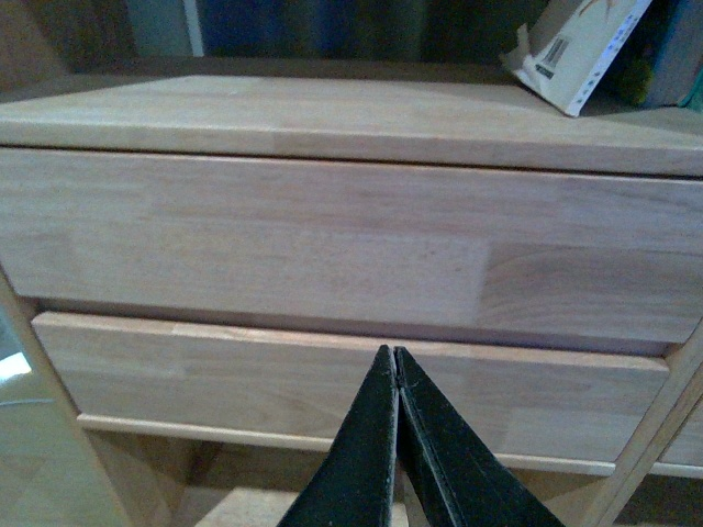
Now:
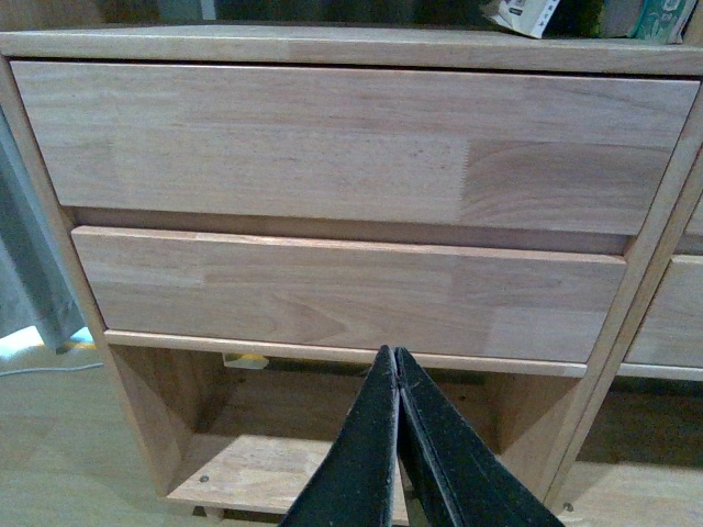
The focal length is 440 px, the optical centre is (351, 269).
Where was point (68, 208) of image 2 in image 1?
[26, 297]
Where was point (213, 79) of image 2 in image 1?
[183, 172]
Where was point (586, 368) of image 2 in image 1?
[614, 467]
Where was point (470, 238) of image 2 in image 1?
[487, 338]
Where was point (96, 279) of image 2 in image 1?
[63, 367]
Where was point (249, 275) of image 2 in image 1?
[235, 369]
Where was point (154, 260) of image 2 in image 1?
[127, 352]
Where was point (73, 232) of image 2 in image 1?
[33, 321]
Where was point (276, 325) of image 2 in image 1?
[266, 417]
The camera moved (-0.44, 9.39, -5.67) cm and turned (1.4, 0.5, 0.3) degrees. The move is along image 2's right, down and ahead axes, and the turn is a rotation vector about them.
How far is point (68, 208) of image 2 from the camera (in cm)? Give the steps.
Same point in image 1: (26, 297)
Lens distortion: small
Without the rotation = (26, 297) rotated by (-1.4, -0.5, -0.3) degrees = (20, 310)
Parallax in y = 310 − 208 = 102 px
Pixels from centre = 310 − 269 = 41 px
Depth = (focal length × move down − pixels from centre × move ahead) / parallax = (440 × 9.39 − 41 × (-5.67)) / 102 = (4131.6 − (-232.47)) / 102 = 4364.07 / 102 = 42.8 cm
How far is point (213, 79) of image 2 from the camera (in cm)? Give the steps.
Same point in image 1: (183, 172)
Lens distortion: small
Without the rotation = (183, 172) rotated by (-1.4, -0.5, -0.3) degrees = (179, 184)
Parallax in y = 184 − 79 = 105 px
Pixels from centre = 184 − 269 = -85 px
Depth = (focal length × move down − pixels from centre × move ahead) / parallax = (440 × 9.39 − (-85) × (-5.67)) / 105 = (4131.6 − 481.95) / 105 = 3649.65 / 105 = 34.8 cm
